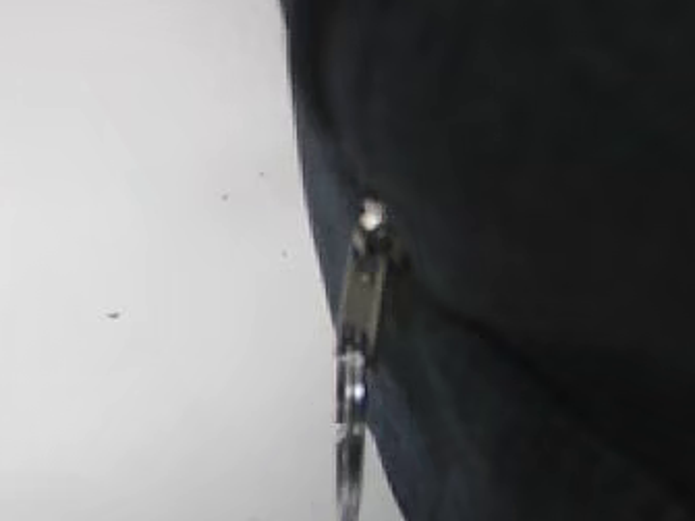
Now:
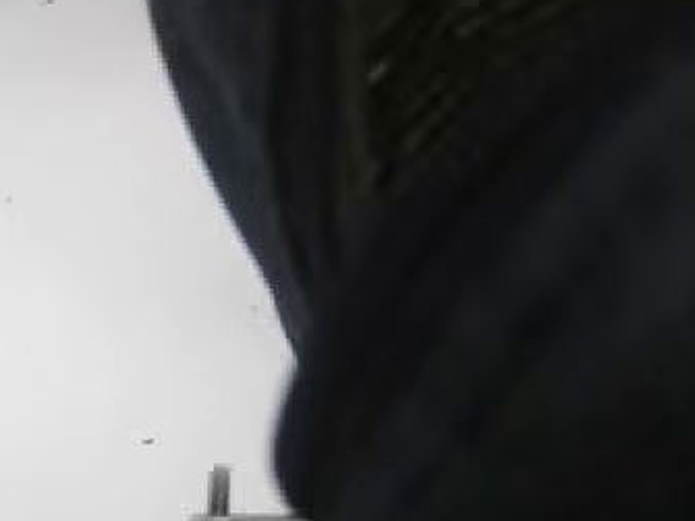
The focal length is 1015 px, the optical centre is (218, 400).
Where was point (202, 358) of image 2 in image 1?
[170, 239]
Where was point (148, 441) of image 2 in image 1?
[114, 315]
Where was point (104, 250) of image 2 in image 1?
[74, 139]
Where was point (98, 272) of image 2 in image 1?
[67, 160]
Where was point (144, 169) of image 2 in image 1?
[116, 67]
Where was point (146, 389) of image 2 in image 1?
[112, 266]
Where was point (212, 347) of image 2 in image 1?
[181, 230]
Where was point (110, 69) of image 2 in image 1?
out of view
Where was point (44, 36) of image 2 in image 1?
out of view
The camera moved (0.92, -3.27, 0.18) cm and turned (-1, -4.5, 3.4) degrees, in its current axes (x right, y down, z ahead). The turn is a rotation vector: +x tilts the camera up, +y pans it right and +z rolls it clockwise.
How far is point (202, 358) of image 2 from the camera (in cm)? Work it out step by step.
Match in image 1: (170, 239)
Lens distortion: small
Without the rotation = (170, 239) rotated by (1, 4.5, -3.4) degrees = (240, 222)
Shift in y = 222 − 358 = -136 px
Pixels from centre = 222 − 400 = -178 px
Depth = (focal length × move down − pixels from centre × move ahead) / shift = (1015 × (-3.27) − (-178) × 0.18) / (-136) = (-3319.05 − (-32.04)) / (-136) = -3287.01 / (-136) = 24.2 cm
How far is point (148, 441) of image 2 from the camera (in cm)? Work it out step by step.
Match in image 1: (114, 315)
Lens distortion: small
Without the rotation = (114, 315) rotated by (1, 4.5, -3.4) degrees = (189, 302)
Shift in y = 302 − 441 = -139 px
Pixels from centre = 302 − 400 = -98 px
Depth = (focal length × move down − pixels from centre × move ahead) / shift = (1015 × (-3.27) − (-98) × 0.18) / (-139) = (-3319.05 − (-17.64)) / (-139) = -3301.41 / (-139) = 23.8 cm
